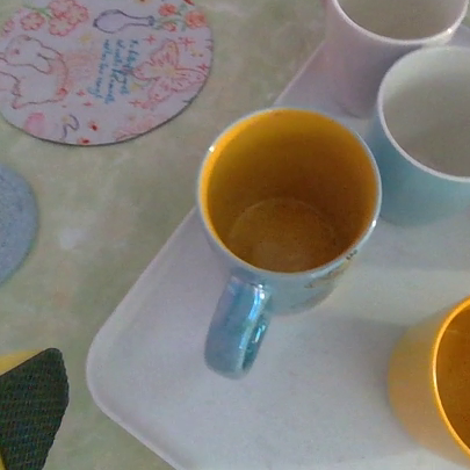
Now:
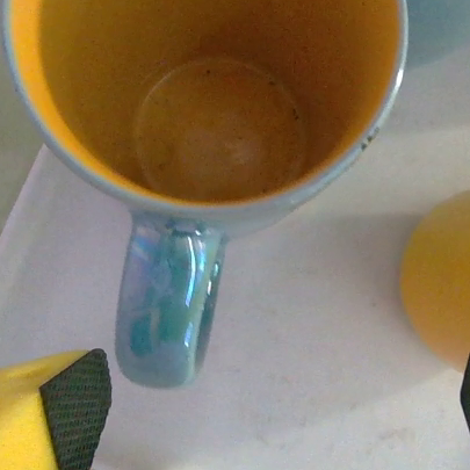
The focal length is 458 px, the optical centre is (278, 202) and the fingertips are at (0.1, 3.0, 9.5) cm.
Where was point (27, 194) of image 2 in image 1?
[159, 258]
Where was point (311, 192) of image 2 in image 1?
[324, 273]
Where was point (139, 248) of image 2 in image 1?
[231, 288]
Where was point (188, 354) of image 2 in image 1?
[240, 356]
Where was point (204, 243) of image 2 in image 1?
[263, 292]
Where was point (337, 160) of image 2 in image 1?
[338, 258]
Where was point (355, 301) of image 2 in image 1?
[354, 379]
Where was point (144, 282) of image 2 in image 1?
[230, 304]
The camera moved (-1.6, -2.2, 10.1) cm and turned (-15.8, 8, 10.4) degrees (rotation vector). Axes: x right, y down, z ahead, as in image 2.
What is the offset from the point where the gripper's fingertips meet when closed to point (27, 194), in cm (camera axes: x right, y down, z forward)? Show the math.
Same point in image 1: (159, 258)
Lens distortion: small
With the camera's turn undone = (159, 258) rotated by (15.8, -8, -10.4) degrees = (89, 159)
Disparity in x = 89 − 27 = 62 px
Pixels from centre = 89 − 278 = -189 px
Depth = (focal length × move right − pixels from centre × move ahead) / disparity = (458 × (-1.6) − (-189) × 10.1) / 62 = (-732.8 − (-1908.9)) / 62 = 1176.1 / 62 = 19.0 cm
Right of the camera = (x − centre x) × depth / focal length = (27 − 278) × 19.0 / 458 = -10.4 cm
Down from the camera = (y − centre y) × depth / focal length = (194 − 202) × 19.0 / 458 = -0.3 cm
Offset = (right, down, depth) − fingertips = (-10.4, -0.3, 19.0) − (0.1, 3.0, 9.5) = (-10.5, -3.3, 9.5) cm
Would closing now pinch that exact spot? no
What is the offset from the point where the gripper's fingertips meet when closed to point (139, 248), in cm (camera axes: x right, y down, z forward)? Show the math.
Same point in image 1: (231, 288)
Lens distortion: small
With the camera's turn undone = (231, 288) rotated by (15.8, -8, -10.4) degrees = (171, 175)
Disparity in y = 175 − 248 = -73 px
Pixels from centre = 175 − 202 = -27 px
Depth = (focal length × move down − pixels from centre × move ahead) / disparity = (458 × (-2.2) − (-27) × 10.1) / (-73) = (-1007.6 − (-272.7)) / (-73) = -734.9 / (-73) = 10.1 cm
Right of the camera = (x − centre x) × depth / focal length = (139 − 278) × 10.1 / 458 = -3.1 cm
Down from the camera = (y − centre y) × depth / focal length = (248 − 202) × 10.1 / 458 = 1.0 cm
Offset = (right, down, depth) − fingertips = (-3.1, 1.0, 10.1) − (0.1, 3.0, 9.5) = (-3.2, -2.0, 0.6) cm
Would closing now pinch that exact spot? maybe
